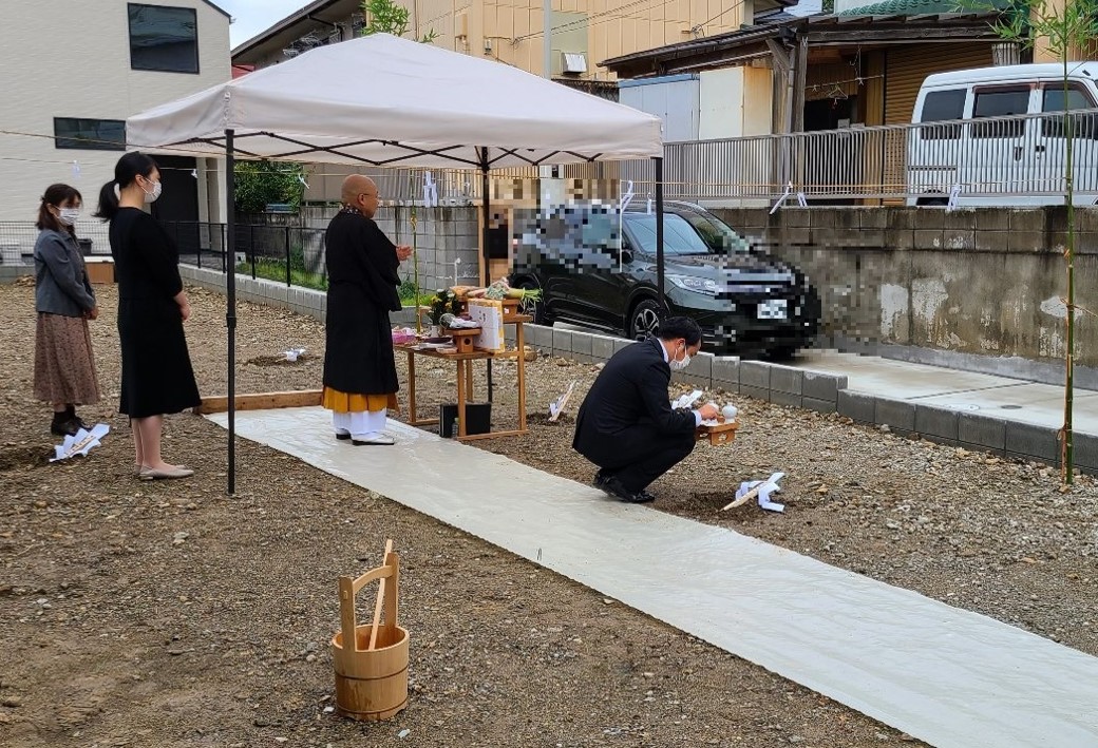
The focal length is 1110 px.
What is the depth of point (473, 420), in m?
8.023
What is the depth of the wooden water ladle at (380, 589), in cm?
369.3
